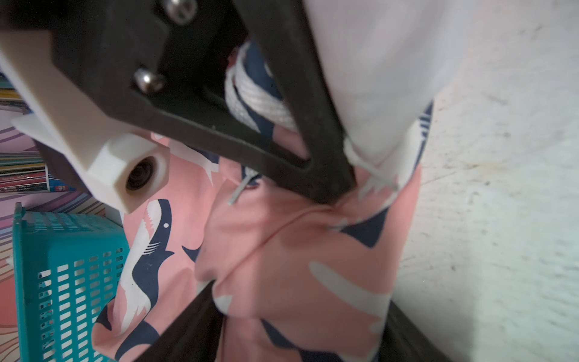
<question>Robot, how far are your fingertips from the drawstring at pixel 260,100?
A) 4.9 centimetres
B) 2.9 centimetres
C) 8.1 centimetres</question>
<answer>C</answer>
